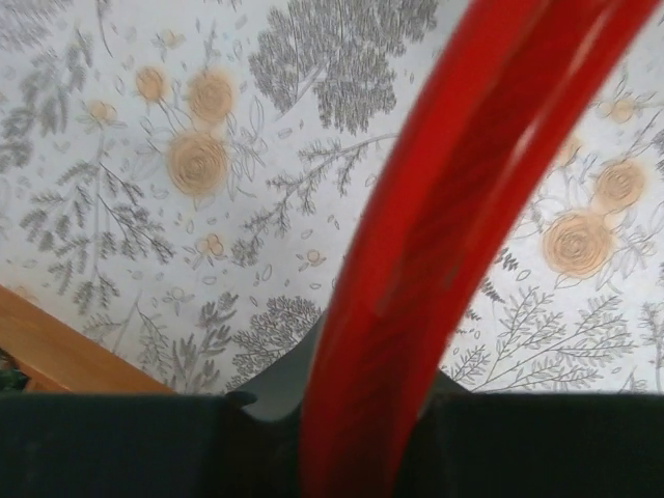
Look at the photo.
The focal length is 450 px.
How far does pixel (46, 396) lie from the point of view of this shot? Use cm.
approximately 3.7 centimetres
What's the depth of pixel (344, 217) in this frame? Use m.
approximately 0.275 metres
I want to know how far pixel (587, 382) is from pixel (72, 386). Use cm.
approximately 31.1 centimetres
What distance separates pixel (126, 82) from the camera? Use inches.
approximately 11.2 inches
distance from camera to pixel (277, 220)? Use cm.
approximately 28.2 centimetres
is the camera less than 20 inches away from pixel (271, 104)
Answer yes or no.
yes
